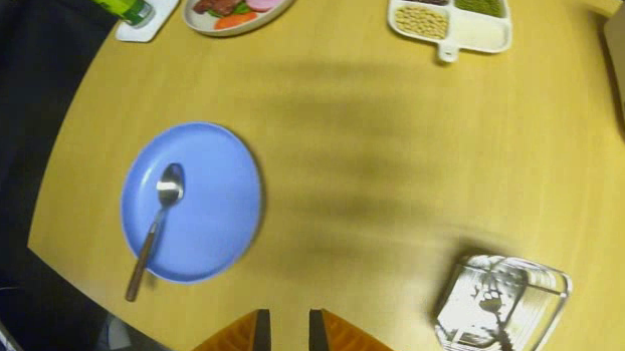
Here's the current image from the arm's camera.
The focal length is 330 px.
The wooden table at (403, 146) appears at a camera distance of 33.0 centimetres.
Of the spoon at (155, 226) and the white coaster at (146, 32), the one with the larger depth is the white coaster.
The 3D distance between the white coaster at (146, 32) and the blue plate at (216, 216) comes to 43.4 centimetres.
